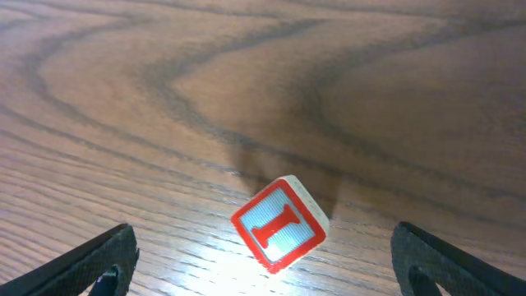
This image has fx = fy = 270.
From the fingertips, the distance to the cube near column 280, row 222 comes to 0.014 m.
